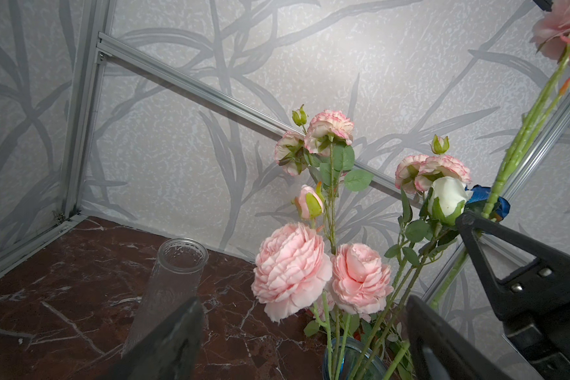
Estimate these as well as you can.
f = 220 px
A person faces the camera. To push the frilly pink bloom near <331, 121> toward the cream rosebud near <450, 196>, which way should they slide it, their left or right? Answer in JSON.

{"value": "left"}

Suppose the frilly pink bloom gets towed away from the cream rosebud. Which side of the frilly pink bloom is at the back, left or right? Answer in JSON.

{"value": "right"}

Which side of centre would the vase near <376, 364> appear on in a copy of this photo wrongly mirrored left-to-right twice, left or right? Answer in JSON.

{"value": "right"}

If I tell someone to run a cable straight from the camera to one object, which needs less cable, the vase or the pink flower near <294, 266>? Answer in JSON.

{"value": "the pink flower"}

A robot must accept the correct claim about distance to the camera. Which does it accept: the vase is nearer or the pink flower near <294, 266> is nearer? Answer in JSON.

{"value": "the pink flower is nearer"}

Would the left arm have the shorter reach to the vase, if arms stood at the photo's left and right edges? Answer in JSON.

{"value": "no"}

